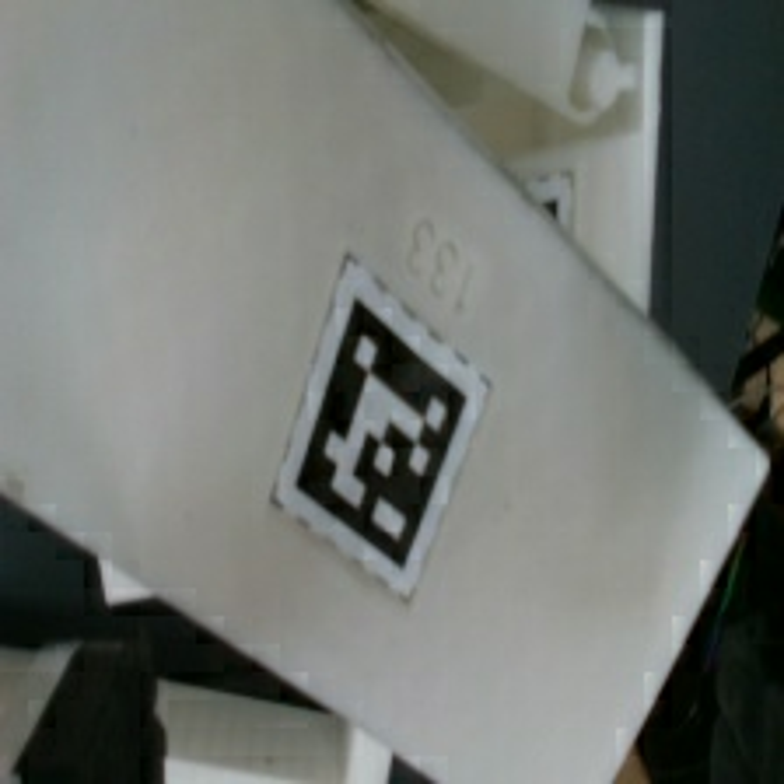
**Question:** Grasp planning: width of the black-and-white tag at pixel (386, 425)?
**Answer:** 25 millimetres.

**Question:** Tell me the distance from the camera to the black-and-white tag at pixel (386, 425).
A. 147 millimetres
B. 85 millimetres
**Answer:** B

